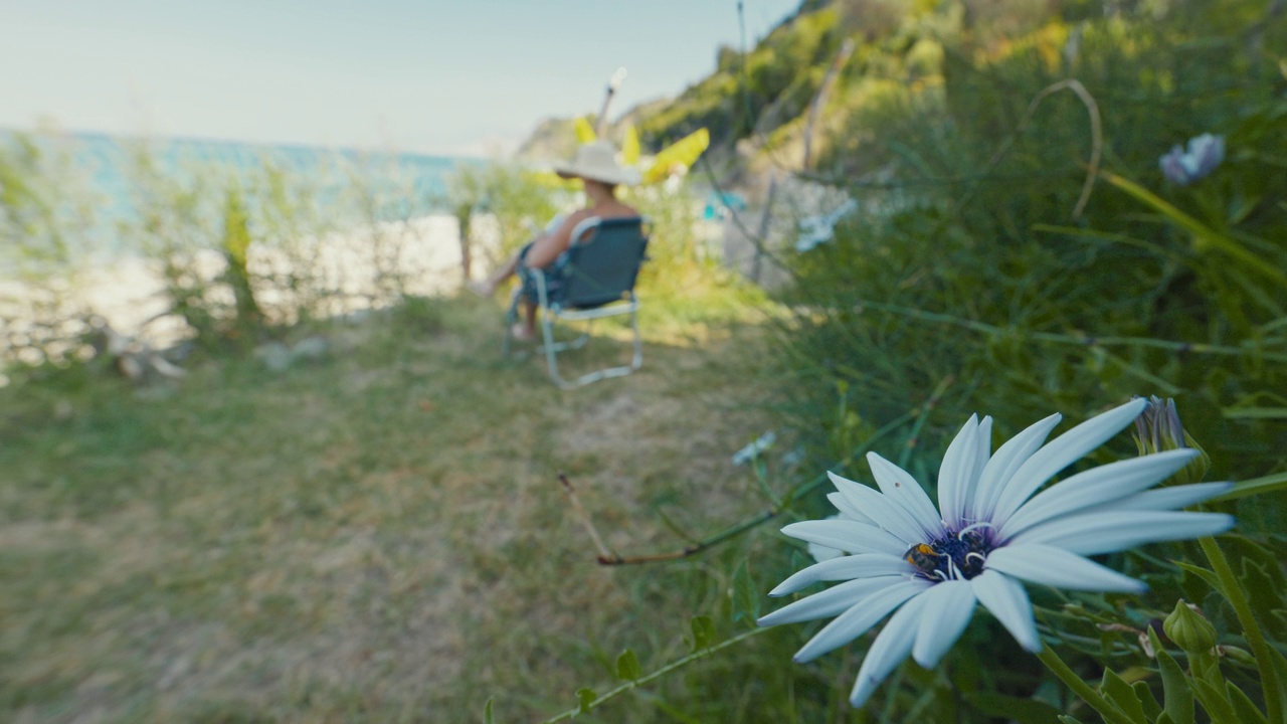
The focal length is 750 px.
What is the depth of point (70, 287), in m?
3.053
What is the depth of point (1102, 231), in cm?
129.4
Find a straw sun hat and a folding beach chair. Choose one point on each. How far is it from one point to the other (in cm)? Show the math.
Straw sun hat: at (597, 165), depth ≈ 336.4 cm
Folding beach chair: at (591, 292), depth ≈ 343.7 cm
Gap in the image plane ≈ 56.1 cm
Depth gap = 343.7 - 336.4 = 7.3 cm
Total distance = sqrt(gap in the image plane^2 + depth gap^2) = sqrt(56.1^2 + 7.3^2) = 56.6 cm
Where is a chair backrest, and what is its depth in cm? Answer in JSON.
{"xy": [602, 261], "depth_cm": 334.8}
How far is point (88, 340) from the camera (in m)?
3.163
